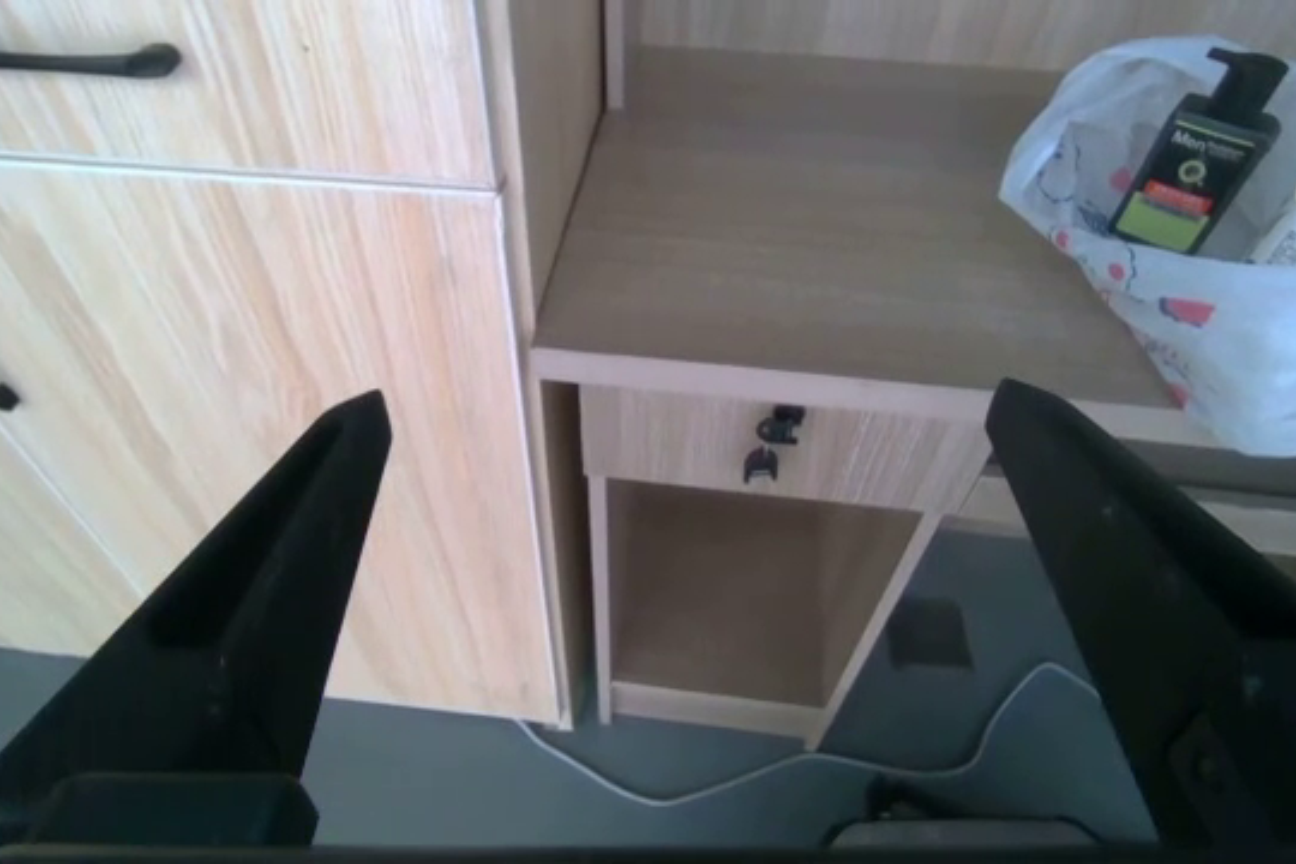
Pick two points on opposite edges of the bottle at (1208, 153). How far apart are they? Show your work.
True size ≈ 6.3 cm
Edge pixels: (1165, 126), (1246, 177)
Size in pixels = √((1246 - 1165)² + (177 - 126)²) = 96 px
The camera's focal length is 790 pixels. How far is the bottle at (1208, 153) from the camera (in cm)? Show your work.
Distance from the camera = focal length × true size / size in pixels = 790 × 6.3 / 96 = 51.8 cm
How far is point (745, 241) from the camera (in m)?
0.590
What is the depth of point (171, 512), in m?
0.742
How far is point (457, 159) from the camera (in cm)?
41.8
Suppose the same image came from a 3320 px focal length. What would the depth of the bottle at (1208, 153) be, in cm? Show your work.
Distance from the camera = focal length × true size / size in pixels = 3320 × 6.3 / 96 = 217.9 cm
